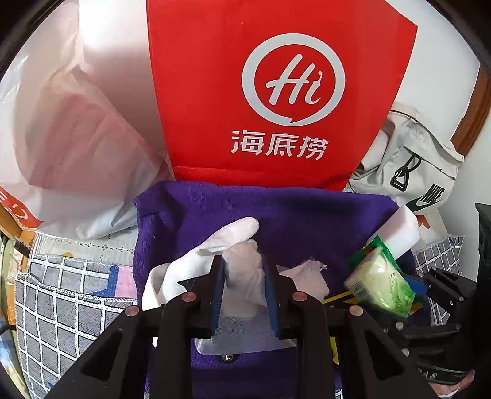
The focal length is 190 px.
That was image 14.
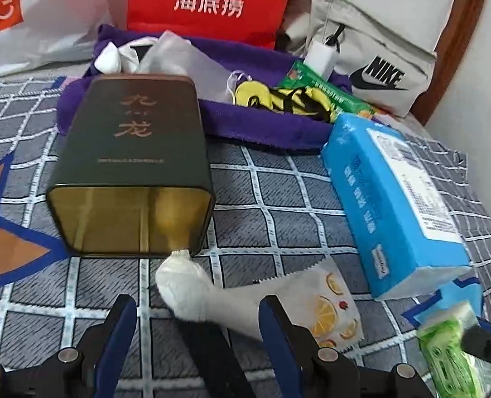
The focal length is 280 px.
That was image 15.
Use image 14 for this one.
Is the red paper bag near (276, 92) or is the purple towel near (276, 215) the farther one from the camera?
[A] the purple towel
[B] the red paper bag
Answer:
A
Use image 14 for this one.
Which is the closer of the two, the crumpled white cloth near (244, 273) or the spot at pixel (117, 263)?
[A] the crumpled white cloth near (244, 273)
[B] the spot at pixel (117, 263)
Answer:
A
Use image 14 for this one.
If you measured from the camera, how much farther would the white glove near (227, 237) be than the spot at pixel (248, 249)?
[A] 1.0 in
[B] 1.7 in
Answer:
B
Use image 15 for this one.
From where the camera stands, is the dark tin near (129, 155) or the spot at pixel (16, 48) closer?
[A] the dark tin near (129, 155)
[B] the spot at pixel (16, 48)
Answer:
A
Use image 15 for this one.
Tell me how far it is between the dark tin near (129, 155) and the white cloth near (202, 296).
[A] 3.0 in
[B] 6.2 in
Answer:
A
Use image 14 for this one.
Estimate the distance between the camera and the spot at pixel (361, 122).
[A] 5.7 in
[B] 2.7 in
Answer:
A
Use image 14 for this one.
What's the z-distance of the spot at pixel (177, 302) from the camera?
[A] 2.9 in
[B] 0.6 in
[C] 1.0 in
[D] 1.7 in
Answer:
A
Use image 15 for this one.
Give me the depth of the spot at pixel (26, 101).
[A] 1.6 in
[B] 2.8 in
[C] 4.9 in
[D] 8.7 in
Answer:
D
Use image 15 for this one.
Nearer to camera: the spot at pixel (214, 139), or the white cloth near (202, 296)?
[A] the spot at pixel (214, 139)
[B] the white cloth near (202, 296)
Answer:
B
